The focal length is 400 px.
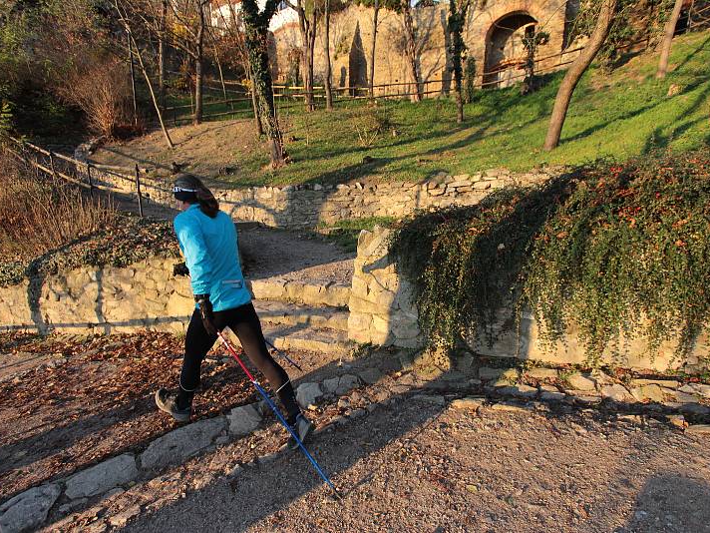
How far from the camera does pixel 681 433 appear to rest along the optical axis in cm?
266

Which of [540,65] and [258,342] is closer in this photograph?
[258,342]

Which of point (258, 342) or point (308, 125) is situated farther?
point (308, 125)

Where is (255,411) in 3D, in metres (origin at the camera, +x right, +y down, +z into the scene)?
(-0.84, 1.23, 3.39)

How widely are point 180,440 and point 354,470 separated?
1.42 m

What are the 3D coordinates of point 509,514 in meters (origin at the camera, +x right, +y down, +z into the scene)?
(0.87, 1.40, 2.20)

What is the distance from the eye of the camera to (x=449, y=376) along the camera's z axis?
3703 millimetres

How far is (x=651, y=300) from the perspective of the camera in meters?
3.04

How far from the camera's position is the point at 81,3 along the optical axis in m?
20.3

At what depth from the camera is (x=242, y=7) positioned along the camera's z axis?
38.9ft

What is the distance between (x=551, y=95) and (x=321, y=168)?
34.3ft

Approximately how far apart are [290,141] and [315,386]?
13443 mm

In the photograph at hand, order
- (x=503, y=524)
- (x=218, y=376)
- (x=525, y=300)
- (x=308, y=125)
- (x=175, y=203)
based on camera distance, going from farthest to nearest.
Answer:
(x=308, y=125)
(x=175, y=203)
(x=218, y=376)
(x=525, y=300)
(x=503, y=524)

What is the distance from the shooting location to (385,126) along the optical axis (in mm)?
15458

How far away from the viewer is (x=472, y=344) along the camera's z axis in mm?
3726

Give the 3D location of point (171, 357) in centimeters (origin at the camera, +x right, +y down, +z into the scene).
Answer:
(-227, 113, 497)

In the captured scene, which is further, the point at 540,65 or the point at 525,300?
the point at 540,65

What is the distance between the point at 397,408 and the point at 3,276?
709 cm

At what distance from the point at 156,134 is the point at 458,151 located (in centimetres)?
1369

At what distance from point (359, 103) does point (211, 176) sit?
10104mm

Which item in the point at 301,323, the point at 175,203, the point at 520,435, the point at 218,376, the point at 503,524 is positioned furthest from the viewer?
the point at 175,203

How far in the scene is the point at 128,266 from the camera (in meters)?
6.05

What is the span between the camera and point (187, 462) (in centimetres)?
292
